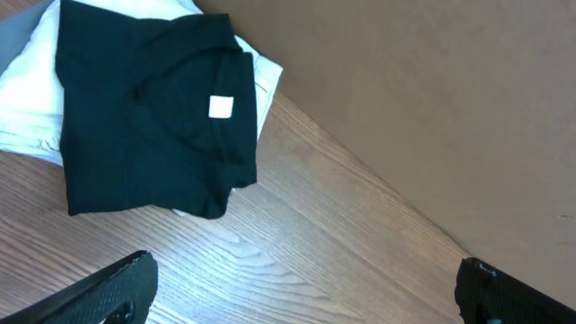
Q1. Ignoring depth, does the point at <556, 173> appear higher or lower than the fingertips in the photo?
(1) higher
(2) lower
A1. 1

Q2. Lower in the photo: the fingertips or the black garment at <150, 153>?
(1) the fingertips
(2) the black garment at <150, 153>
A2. 1

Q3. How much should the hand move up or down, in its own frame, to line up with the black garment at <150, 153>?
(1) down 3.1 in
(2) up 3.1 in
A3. 1

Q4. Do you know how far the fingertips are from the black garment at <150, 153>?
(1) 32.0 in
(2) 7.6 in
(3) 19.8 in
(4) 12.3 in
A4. 4

